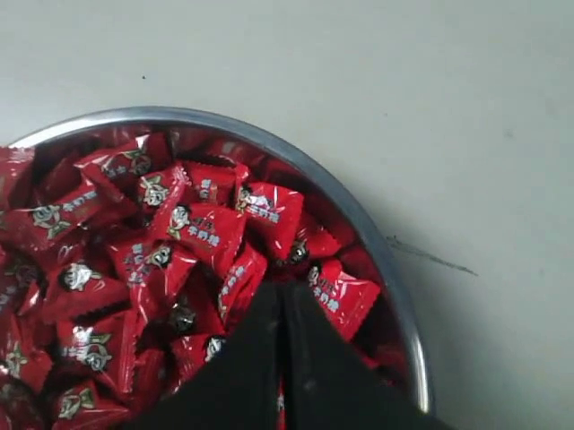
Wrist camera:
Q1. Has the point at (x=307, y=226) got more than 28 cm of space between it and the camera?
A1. no

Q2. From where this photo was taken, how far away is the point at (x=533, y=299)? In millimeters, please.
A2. 195 mm

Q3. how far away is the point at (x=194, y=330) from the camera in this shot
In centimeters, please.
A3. 18.9 cm

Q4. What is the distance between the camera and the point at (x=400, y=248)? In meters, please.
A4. 0.207 m

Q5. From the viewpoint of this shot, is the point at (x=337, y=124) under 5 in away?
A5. no

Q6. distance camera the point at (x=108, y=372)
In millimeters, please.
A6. 169 mm

